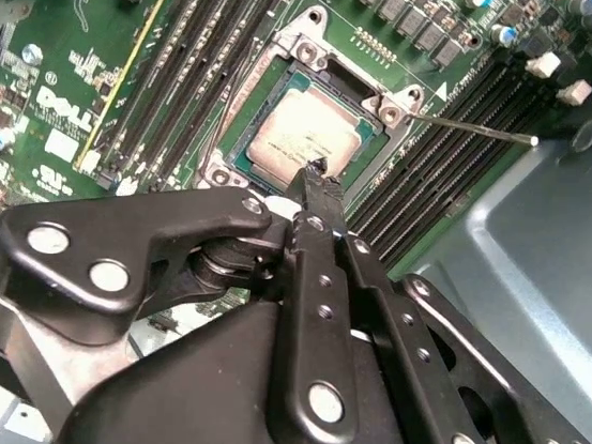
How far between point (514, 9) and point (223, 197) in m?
0.152

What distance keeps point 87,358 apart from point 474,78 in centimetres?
18.9

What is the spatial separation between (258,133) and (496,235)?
4.82 inches

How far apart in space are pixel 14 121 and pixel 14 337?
0.560 feet

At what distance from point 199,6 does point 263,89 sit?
43mm

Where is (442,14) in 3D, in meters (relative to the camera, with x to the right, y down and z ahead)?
(0.061, -0.087, 0.176)

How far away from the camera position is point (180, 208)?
9.5 cm

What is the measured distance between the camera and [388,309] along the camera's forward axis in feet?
0.316

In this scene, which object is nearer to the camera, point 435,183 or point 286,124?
point 286,124

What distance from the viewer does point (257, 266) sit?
0.114 meters

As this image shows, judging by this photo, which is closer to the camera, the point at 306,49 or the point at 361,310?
the point at 361,310

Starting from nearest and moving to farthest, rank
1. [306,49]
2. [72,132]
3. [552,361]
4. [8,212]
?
[8,212], [552,361], [306,49], [72,132]

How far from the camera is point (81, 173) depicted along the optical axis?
0.682 ft

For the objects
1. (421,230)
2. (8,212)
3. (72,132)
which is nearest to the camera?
(8,212)

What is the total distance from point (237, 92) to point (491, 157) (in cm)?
12.5

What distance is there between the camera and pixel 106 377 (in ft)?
0.203

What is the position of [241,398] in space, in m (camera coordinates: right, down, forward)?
(-0.008, 0.027, 0.064)

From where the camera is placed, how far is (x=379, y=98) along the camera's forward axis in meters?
0.191

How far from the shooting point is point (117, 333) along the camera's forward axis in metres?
0.067

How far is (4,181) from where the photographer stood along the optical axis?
0.685 feet

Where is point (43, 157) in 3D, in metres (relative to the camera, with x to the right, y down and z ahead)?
(-0.125, -0.032, 0.203)

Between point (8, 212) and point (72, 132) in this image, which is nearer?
point (8, 212)

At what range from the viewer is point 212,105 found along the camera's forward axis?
7.50 inches
